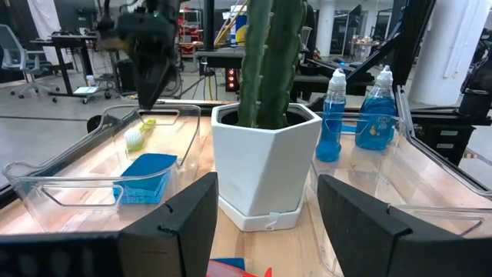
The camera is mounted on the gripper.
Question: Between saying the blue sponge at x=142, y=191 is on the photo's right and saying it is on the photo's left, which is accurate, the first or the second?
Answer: the second

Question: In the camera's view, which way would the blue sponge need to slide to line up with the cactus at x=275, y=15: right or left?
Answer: right

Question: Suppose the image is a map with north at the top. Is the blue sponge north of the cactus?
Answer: no

